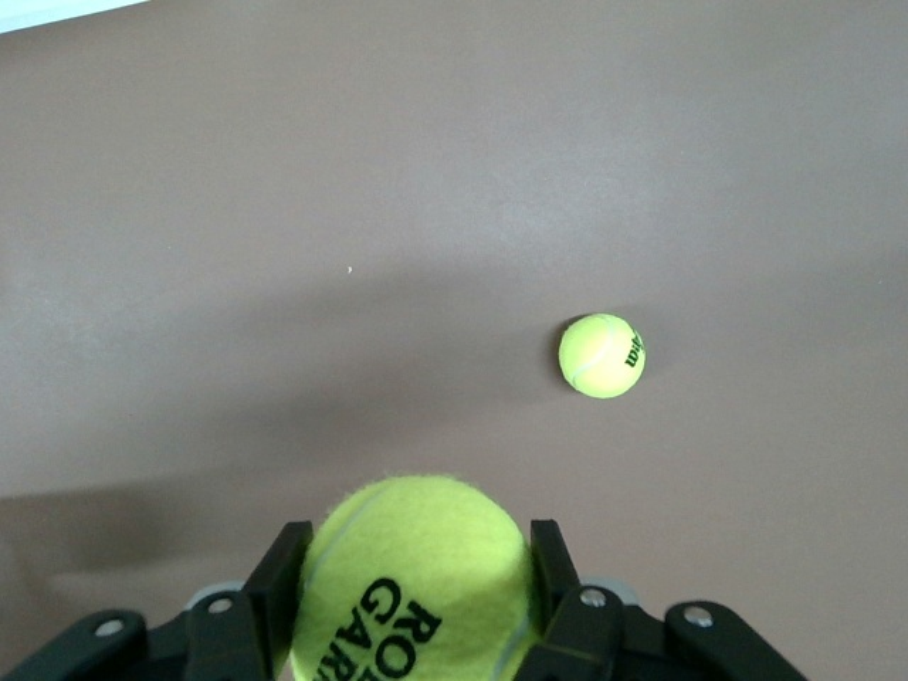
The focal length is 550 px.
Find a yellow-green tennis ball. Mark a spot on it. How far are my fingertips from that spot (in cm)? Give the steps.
Where the fingertips would meet: at (421, 542), depth: about 16.4 cm
Yellow-green tennis ball: at (600, 353), depth: about 41.9 cm
Ahead = object depth - fingertip depth = 41.9 - 16.4 = 25.5 cm
Right of the fingertips: about 12.0 cm
Down from the fingertips: about -5.1 cm
Total distance = sqrt(ahead^2 + right^2 + down^2) = sqrt(25.5^2 + 12.0^2 + (-5.1)^2) = 28.6 cm
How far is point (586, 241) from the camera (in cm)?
46.4
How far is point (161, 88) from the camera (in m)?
0.443
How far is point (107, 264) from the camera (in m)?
0.465
